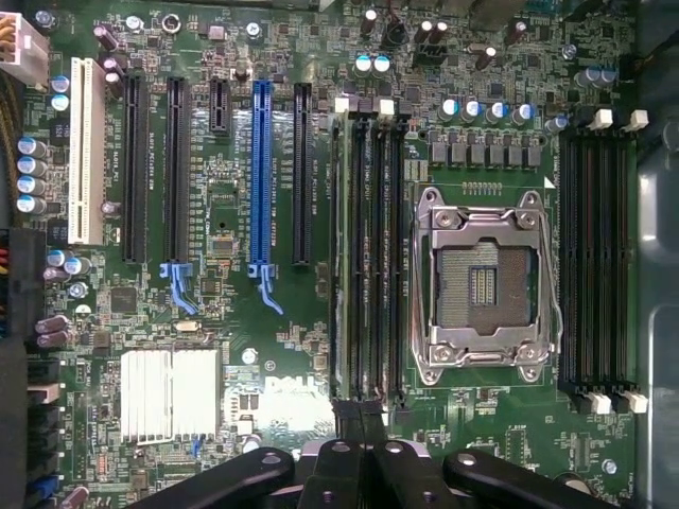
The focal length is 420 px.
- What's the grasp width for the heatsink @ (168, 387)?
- Approximately 4.4 cm.
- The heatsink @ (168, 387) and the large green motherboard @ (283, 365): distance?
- Approximately 5.6 cm.
